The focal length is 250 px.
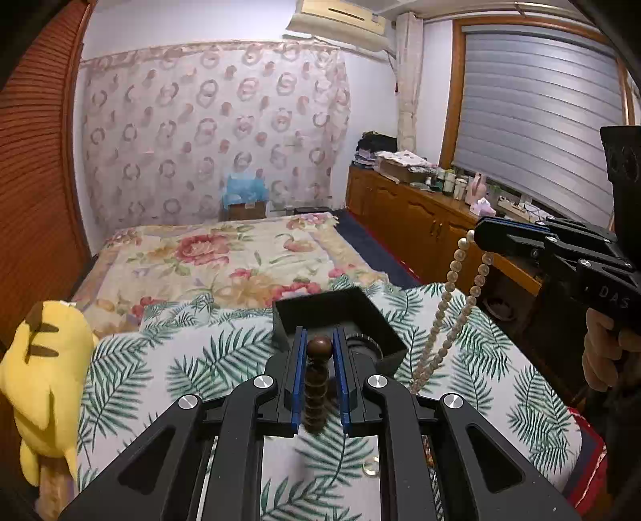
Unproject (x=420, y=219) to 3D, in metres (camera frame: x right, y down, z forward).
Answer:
(0.674, -0.363, 1.543)

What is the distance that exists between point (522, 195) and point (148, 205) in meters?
2.81

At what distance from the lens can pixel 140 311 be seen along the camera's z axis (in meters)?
0.66

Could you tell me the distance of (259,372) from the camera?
0.913 ft

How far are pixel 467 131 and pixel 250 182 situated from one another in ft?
5.97

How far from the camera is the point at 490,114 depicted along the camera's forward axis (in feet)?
3.96

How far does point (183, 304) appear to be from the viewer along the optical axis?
0.69 m

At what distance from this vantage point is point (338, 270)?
1.01 metres

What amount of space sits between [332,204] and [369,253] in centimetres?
125.0

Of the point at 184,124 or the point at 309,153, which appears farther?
the point at 309,153

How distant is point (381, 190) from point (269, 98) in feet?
3.88

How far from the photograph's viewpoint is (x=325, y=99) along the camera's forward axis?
172.8 cm

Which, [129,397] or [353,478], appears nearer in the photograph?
[353,478]

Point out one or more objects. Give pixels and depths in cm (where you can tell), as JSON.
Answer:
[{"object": "wooden cabinet", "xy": [421, 224], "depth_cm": 154.1}, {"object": "palm-print cover", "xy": [192, 360], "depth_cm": 27.3}, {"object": "yellow plush toy", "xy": [43, 368]}, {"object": "necklace", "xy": [440, 313]}, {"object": "small ring", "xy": [370, 467]}, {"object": "dark brown bead bracelet", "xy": [316, 384]}]

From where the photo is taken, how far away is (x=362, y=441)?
0.705 ft

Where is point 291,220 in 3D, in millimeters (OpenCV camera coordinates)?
(-166, -305, 1402)

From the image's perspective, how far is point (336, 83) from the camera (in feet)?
5.48

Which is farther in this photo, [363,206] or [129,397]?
[363,206]
